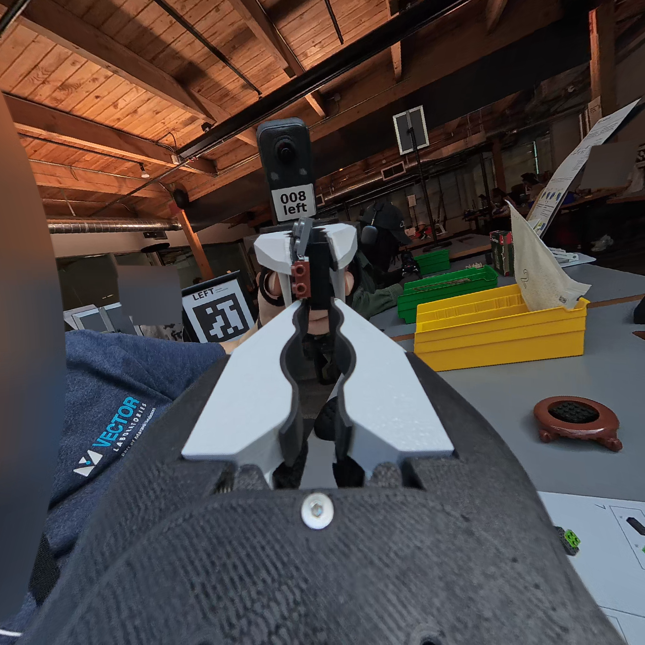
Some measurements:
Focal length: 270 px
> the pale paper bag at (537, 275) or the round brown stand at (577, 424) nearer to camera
The round brown stand.
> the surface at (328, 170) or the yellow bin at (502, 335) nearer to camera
The yellow bin at (502, 335).
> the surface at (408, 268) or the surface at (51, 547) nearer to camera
The surface at (51, 547).
